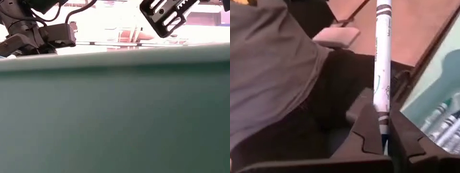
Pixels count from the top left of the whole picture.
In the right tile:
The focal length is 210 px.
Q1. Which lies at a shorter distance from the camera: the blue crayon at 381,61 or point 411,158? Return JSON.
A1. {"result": "point 411,158"}

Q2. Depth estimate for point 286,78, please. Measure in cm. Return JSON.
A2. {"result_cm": 50.6}

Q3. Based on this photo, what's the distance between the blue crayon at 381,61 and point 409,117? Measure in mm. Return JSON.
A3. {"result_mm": 140}

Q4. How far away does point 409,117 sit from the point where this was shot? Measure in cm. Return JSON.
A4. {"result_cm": 23.0}

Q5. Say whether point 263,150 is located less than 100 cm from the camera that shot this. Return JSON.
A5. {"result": true}

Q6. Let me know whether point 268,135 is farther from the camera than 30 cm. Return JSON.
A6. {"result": true}

